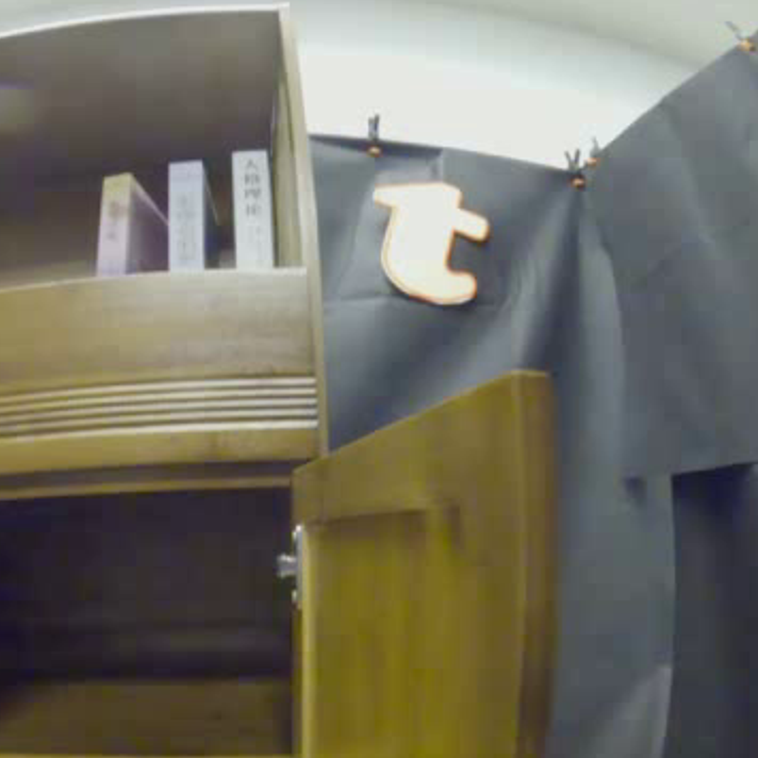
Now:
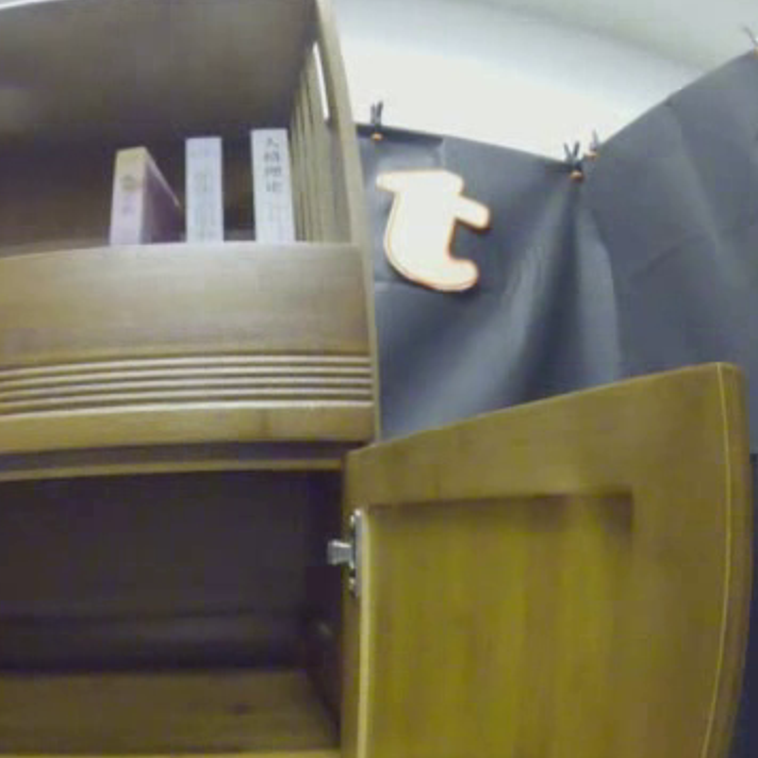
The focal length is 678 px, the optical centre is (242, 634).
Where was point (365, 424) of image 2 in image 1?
[310, 443]
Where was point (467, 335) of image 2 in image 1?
[465, 348]
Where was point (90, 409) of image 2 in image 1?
[57, 435]
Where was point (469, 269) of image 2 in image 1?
[468, 281]
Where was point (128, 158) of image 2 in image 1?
[114, 185]
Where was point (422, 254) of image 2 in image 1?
[419, 268]
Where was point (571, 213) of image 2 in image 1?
[574, 222]
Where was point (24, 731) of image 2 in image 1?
[10, 733]
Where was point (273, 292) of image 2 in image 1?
[225, 319]
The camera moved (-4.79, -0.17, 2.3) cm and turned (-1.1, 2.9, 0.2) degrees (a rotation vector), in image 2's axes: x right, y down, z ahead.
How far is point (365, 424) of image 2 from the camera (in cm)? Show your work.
Same point in image 1: (310, 443)
Lens distortion: too large to triangulate
Depth by eye ~ 36.4 cm
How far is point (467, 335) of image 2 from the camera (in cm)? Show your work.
Same point in image 1: (465, 348)
Lens distortion: too large to triangulate
Depth by eye ~ 89.5 cm
